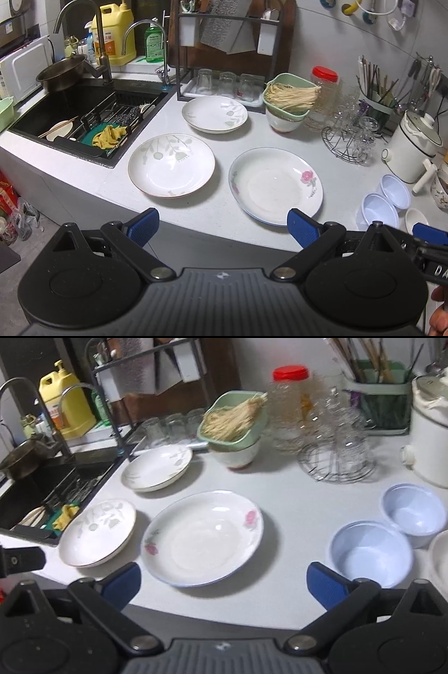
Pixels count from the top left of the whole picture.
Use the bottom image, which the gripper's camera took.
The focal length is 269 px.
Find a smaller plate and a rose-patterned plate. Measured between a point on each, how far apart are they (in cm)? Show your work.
Smaller plate: pixel (158, 468), depth ≈ 67.8 cm
Rose-patterned plate: pixel (204, 537), depth ≈ 44.9 cm
Offset across the image ≈ 19.8 cm
Depth offset = 67.8 - 44.9 = 22.9 cm
Straight-line distance = √(offset across the image² + depth offset²) = √(19.8² + 22.9²) = 30.3 cm
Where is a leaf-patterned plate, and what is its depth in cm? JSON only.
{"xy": [98, 532], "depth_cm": 52.8}
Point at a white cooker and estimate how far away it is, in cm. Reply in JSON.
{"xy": [445, 439], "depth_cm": 34.3}
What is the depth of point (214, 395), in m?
0.608
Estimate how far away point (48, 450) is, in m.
0.836
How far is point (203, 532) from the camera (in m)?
0.459
